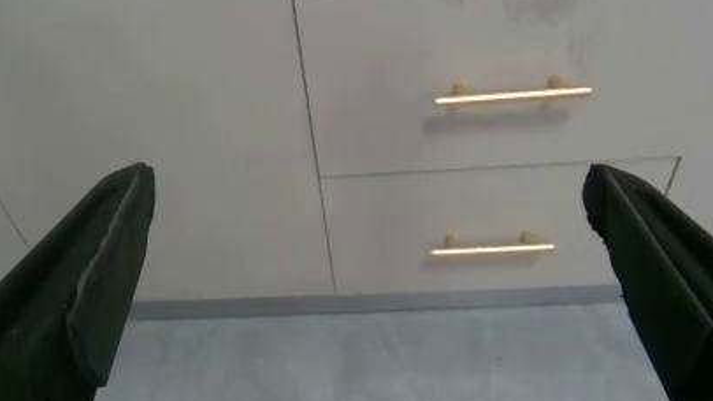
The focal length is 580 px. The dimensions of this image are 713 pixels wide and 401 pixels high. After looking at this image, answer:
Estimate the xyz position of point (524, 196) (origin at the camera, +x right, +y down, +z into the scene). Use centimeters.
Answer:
(18.4, -0.5, 63.9)

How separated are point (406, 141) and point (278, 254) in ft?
0.71

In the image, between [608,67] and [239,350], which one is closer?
[608,67]

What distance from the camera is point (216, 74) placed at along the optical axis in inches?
20.77

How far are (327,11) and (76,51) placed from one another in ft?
0.76

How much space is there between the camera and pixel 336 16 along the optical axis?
49.5 cm

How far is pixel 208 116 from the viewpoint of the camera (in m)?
0.56

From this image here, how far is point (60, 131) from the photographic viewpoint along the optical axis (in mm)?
562

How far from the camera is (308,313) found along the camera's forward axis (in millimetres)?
838

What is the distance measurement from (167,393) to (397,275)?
350mm

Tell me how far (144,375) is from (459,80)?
1.896 feet

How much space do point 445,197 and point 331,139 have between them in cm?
14.7

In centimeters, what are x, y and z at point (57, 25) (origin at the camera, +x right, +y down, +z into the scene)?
(-26.4, -15.4, 49.0)

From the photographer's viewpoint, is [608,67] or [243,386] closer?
[608,67]

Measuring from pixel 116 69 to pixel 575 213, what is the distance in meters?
0.51

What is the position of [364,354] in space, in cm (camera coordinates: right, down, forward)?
(1.1, 21.1, 79.2)

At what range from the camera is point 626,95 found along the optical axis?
22.04 inches

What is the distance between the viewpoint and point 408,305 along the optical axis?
837mm

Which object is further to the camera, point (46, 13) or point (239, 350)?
point (239, 350)

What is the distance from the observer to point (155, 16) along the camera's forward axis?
48.9cm

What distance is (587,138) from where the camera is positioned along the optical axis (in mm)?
592
